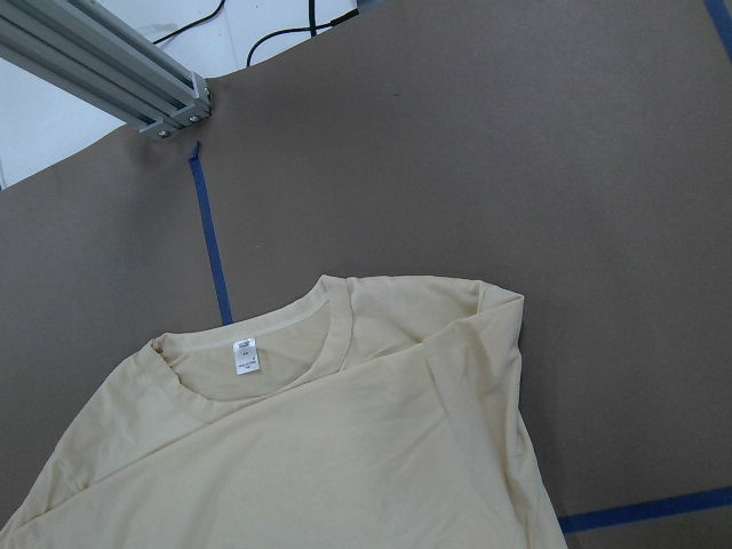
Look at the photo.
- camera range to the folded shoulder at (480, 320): 34.0 cm
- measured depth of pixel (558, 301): 34.9 cm
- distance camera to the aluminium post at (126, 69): 38.5 cm
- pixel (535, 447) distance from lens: 34.1 cm
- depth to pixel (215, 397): 42.6 cm
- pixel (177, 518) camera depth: 41.7 cm
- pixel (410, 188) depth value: 39.5 cm
